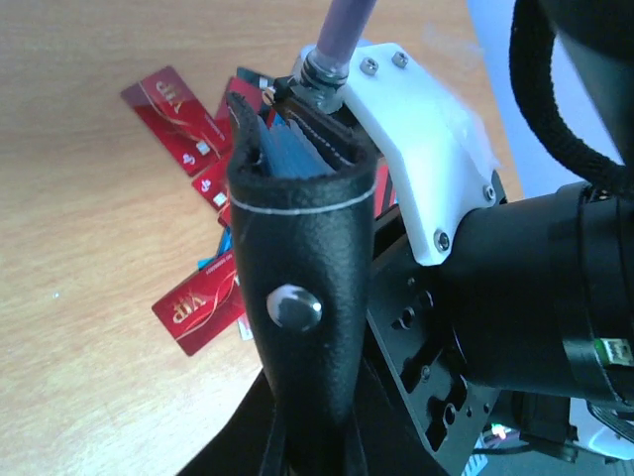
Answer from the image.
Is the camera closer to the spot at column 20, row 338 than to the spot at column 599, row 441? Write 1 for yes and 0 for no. 1
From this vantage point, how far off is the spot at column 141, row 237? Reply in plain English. I'd estimate 315 mm.
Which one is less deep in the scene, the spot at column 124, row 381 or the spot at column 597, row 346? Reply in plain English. Should be the spot at column 597, row 346.
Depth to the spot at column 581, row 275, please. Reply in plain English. That's 86 mm.
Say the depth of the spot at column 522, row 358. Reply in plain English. Roughly 95 mm from the viewpoint.
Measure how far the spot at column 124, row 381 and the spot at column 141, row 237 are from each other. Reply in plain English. 112 mm or so.
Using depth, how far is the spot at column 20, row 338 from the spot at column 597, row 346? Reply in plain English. 324 mm
